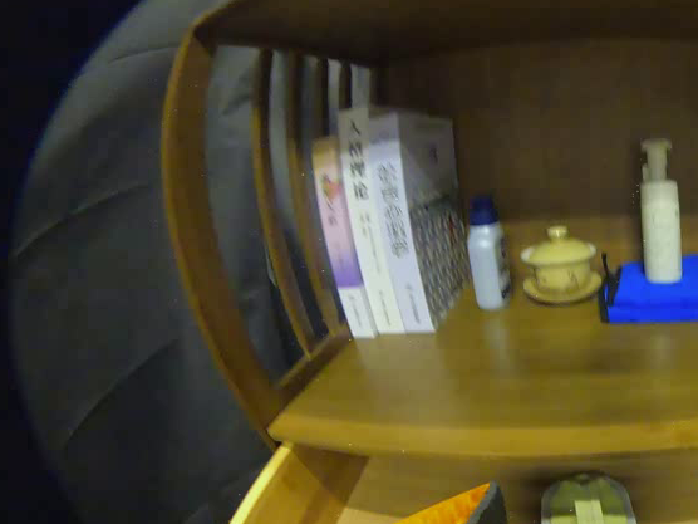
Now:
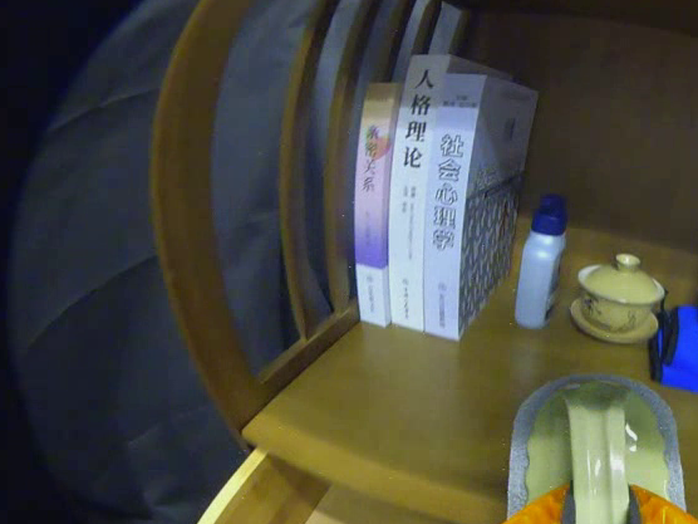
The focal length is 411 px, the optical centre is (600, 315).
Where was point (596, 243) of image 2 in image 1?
[534, 229]
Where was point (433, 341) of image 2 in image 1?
[414, 337]
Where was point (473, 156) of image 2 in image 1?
[406, 177]
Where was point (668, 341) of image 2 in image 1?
[612, 289]
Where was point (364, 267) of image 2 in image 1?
[345, 288]
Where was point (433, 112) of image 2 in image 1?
[366, 151]
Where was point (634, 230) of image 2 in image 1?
[563, 210]
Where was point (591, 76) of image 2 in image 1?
[486, 95]
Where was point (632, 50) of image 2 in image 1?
[511, 65]
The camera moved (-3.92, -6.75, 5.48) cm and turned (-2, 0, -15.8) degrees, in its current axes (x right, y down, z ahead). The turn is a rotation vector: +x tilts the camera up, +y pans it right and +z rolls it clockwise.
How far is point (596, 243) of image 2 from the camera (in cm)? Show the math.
Same point in image 1: (534, 229)
Lens distortion: too large to triangulate
Depth ≈ 45.3 cm
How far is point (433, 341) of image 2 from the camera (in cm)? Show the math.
Same point in image 1: (414, 337)
Lens distortion: too large to triangulate
Depth ≈ 33.4 cm
